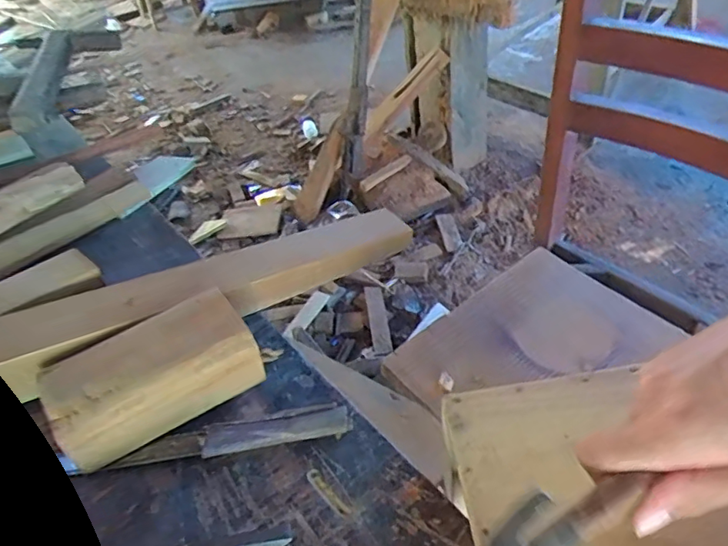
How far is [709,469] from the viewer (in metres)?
0.25

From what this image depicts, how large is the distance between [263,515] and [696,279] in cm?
145.0

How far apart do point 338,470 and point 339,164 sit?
1.41 m

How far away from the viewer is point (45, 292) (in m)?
0.44

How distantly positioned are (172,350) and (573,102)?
61.6 cm

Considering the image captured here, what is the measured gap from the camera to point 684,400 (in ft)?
0.83

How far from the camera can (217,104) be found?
2492 mm

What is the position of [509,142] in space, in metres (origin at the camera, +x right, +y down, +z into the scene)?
(0.547, -0.492, 2.040)

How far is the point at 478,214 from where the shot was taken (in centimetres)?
171.1

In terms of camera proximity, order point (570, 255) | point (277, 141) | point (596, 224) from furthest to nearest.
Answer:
point (277, 141) → point (596, 224) → point (570, 255)

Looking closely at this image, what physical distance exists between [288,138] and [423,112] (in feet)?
2.06

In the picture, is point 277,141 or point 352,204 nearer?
point 352,204

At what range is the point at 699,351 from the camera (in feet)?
0.90

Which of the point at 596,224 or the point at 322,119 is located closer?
the point at 596,224

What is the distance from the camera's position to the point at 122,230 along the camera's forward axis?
0.57 m

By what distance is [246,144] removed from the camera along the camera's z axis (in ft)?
7.16

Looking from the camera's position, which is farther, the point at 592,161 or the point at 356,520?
the point at 592,161

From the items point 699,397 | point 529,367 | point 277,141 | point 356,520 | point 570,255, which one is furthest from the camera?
point 277,141

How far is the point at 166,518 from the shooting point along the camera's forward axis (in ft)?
1.14

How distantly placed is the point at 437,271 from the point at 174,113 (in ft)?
5.14

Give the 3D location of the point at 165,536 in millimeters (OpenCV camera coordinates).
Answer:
(-123, 163, 335)

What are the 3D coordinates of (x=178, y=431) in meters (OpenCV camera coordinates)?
(-0.134, 0.114, 0.390)

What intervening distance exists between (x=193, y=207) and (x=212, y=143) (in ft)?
1.59
